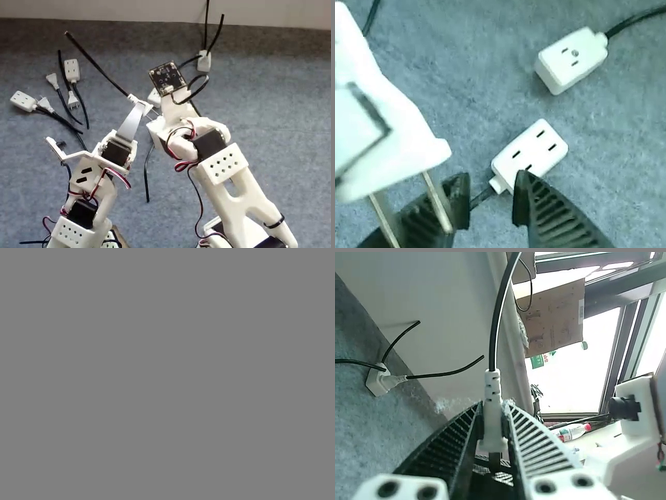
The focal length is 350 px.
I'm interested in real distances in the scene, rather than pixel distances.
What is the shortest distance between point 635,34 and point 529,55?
0.082 metres

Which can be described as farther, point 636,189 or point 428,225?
point 636,189

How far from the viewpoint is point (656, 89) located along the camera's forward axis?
10.28 inches

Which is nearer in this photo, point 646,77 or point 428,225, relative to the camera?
point 428,225

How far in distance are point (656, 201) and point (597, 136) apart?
60mm

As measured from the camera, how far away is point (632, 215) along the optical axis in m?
0.246

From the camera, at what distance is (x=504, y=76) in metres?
0.257

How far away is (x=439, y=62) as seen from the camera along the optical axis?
256 mm

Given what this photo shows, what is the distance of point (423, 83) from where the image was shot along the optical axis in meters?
0.254

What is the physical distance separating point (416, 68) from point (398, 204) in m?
0.097

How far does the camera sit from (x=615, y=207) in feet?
0.810

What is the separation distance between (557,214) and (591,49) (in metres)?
0.166

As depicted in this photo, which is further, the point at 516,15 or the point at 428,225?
the point at 516,15

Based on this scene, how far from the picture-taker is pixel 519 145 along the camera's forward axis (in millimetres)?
229

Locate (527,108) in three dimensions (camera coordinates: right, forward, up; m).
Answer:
(0.020, 0.254, 0.012)

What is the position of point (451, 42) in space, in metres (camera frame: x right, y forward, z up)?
(-0.037, 0.259, 0.061)

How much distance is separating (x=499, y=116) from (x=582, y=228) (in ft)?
0.534

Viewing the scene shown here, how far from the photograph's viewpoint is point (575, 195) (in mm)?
247

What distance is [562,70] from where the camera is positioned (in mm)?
236

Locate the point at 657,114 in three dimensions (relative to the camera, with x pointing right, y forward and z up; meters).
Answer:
(0.115, 0.258, 0.007)

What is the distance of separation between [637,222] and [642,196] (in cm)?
1.8
